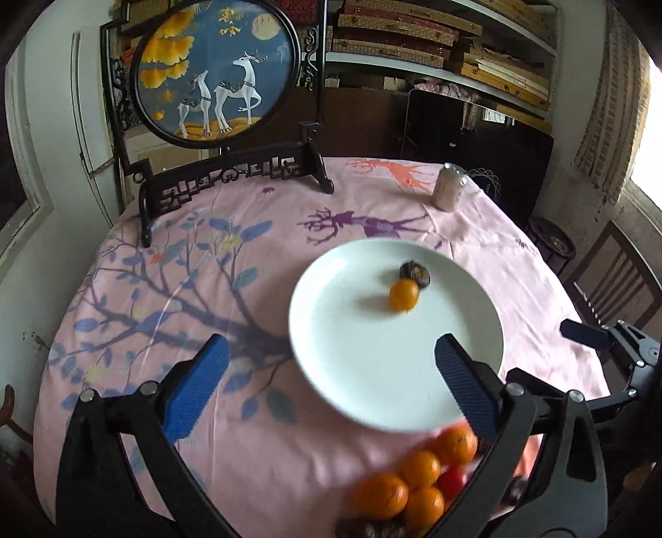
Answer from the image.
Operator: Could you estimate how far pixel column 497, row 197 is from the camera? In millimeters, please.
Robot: Around 1164 mm.
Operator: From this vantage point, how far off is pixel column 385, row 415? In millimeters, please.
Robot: Around 200 mm.
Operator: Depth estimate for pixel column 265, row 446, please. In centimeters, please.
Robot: Around 18.5 cm.
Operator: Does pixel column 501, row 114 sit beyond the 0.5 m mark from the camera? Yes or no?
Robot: Yes.
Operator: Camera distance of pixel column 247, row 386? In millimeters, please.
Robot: Around 227 mm.
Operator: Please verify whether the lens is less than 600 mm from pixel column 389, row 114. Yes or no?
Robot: No.
